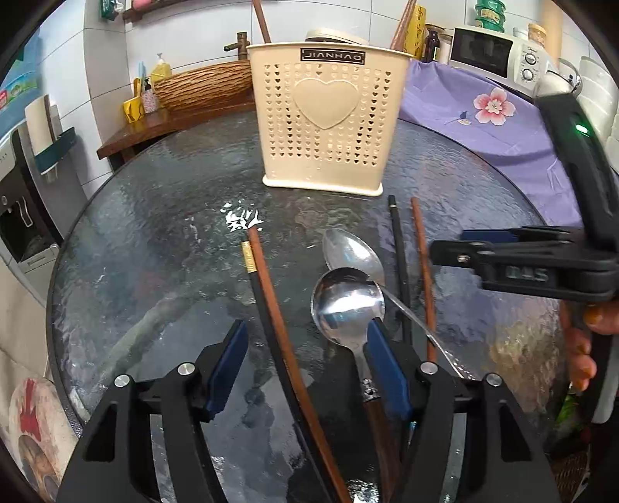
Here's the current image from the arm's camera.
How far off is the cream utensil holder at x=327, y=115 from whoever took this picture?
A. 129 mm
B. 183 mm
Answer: B.
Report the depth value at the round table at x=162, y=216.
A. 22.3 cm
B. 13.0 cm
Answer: A.
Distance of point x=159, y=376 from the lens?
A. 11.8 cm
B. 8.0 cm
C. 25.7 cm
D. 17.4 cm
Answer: A.
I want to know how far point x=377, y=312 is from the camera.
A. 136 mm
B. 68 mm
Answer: A.
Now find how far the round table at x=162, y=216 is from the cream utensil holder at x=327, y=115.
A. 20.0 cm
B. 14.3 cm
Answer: A.
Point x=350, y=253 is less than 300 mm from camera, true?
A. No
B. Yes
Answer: B.
